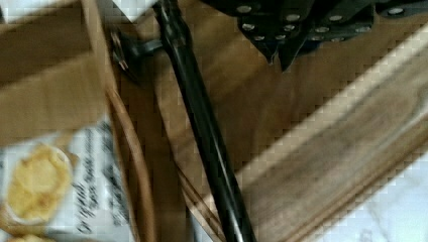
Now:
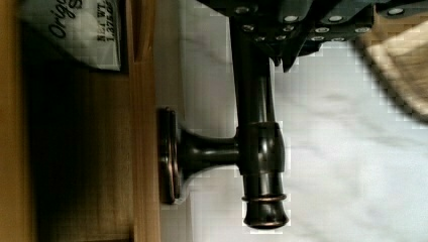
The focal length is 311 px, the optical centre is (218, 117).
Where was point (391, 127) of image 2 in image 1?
out of view
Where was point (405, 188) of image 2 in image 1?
out of view
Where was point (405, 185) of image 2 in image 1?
out of view
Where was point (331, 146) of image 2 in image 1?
out of view
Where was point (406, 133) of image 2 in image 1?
out of view
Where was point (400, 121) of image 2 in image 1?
out of view
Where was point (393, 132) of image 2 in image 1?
out of view
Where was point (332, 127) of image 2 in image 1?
out of view
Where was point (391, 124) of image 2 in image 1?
out of view
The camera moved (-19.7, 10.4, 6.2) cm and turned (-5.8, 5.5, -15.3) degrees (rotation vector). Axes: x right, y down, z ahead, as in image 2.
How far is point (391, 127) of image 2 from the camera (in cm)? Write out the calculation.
In image 1: out of view, so can't triangulate
Estimated depth ≈ 25.2 cm
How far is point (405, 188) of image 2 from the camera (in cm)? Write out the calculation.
In image 1: out of view, so can't triangulate
Estimated depth ≈ 24.6 cm
